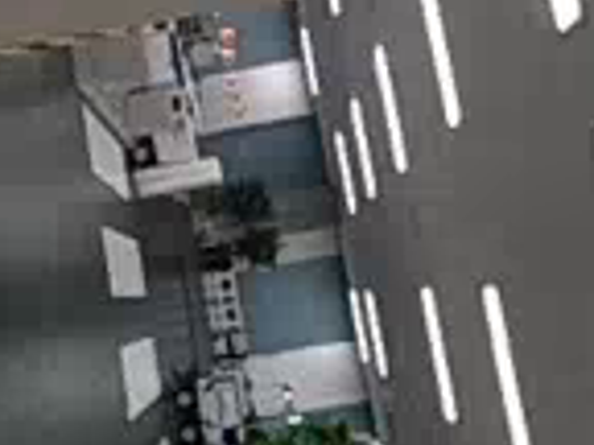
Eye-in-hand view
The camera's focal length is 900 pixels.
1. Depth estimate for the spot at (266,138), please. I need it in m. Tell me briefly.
Approximately 14.43 m.
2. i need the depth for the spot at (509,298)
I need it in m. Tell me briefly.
Somewhere near 6.30 m.
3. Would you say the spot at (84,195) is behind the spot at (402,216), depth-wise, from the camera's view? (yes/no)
No
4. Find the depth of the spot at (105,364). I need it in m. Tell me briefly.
I'd say 6.01 m.
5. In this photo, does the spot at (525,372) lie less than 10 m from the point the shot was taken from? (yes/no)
Yes
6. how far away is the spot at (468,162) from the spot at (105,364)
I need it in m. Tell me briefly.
~2.95 m
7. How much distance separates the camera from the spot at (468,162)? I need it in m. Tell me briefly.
About 6.70 m.
